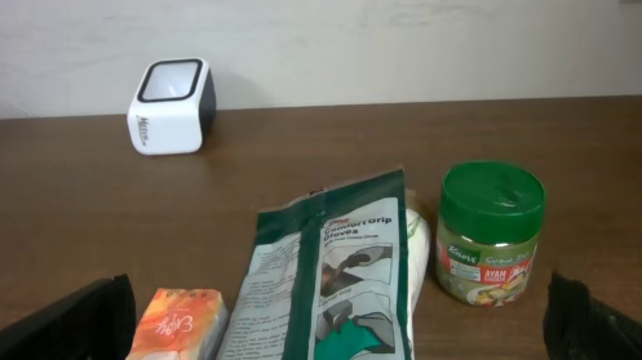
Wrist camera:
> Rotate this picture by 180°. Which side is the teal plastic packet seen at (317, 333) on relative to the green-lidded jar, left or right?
right
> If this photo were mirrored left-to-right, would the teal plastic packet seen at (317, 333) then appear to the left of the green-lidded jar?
no
